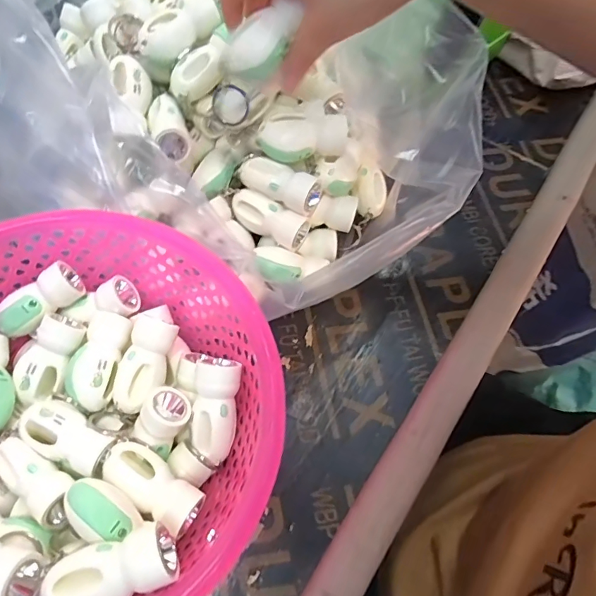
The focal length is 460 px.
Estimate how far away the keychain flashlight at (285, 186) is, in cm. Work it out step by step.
Edges: (242, 164), (319, 203)
True size ≈ 6.9 cm
Apparent size = sqrt((319 - 242)^2 + (203 - 164)^2) = 86 px
Distance from the camera = focal length * true size / apparent size = 460 * 6.9 / 86 = 36.9 cm
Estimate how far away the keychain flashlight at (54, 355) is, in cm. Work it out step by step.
Edges: (64, 316), (24, 406)
True size ≈ 6.7 cm
Apparent size = sqrt((64 - 24)^2 + (406 - 316)^2) = 98 px
Distance from the camera = focal length * true size / apparent size = 460 * 6.7 / 98 = 31.4 cm
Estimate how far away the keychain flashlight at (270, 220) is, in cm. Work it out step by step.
Edges: (231, 201), (305, 238)
True size ≈ 6.7 cm
Apparent size = sqrt((305 - 231)^2 + (238 - 201)^2) = 83 px
Distance from the camera = focal length * true size / apparent size = 460 * 6.7 / 83 = 37.1 cm
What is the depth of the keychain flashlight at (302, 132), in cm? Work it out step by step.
Edges: (254, 140), (348, 125)
True size ≈ 7.3 cm
Apparent size = sqrt((348 - 254)^2 + (140 - 125)^2) = 95 px
Distance from the camera = focal length * true size / apparent size = 460 * 7.3 / 95 = 35.3 cm
